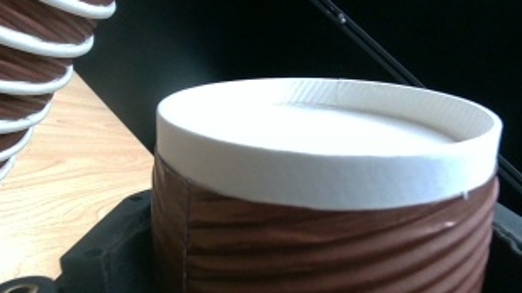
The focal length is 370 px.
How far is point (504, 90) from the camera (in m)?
0.965
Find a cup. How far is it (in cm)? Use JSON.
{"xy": [326, 182], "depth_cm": 5.3}
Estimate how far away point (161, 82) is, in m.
1.322
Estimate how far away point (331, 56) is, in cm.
113.2
